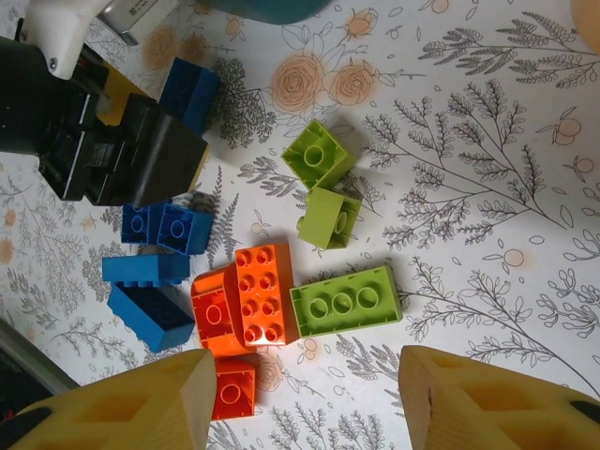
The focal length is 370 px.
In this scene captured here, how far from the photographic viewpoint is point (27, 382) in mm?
380

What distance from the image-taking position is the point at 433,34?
0.690ft

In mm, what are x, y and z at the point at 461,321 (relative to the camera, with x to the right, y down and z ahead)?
(86, 52, 198)

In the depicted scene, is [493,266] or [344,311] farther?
[344,311]

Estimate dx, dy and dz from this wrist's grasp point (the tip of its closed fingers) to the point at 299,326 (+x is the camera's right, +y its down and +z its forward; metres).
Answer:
(-0.003, 0.027, 0.133)

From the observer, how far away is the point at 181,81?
10.62 inches

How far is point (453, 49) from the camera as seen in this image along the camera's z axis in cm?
20.5

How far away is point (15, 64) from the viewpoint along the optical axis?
0.168m

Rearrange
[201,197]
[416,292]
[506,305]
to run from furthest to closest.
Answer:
[201,197], [416,292], [506,305]

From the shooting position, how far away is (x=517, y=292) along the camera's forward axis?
187 millimetres

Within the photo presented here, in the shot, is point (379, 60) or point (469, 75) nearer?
point (469, 75)

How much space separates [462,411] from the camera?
61 millimetres

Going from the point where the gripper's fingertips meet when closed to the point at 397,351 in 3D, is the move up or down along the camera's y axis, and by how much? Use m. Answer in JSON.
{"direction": "down", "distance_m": 0.038}

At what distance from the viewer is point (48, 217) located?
38.1 centimetres

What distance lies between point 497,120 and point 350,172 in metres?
0.086

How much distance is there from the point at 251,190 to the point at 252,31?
0.119 m

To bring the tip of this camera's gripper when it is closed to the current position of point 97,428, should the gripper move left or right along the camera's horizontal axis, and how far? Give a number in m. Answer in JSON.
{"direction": "left", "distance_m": 0.034}

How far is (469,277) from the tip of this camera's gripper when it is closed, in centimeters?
13.7

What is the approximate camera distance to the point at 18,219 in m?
0.408

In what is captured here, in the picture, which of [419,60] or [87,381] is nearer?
[419,60]

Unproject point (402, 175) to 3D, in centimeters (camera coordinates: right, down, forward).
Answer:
(5.9, -2.9, 21.5)

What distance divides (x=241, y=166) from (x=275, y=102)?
0.051m

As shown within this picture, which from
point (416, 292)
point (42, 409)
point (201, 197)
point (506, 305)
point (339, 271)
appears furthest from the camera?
point (201, 197)

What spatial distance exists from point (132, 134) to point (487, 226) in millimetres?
197

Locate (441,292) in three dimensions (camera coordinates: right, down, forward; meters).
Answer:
(0.077, 0.038, 0.203)

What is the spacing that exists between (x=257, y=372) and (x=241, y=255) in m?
0.086

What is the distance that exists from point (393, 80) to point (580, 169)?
0.110 metres
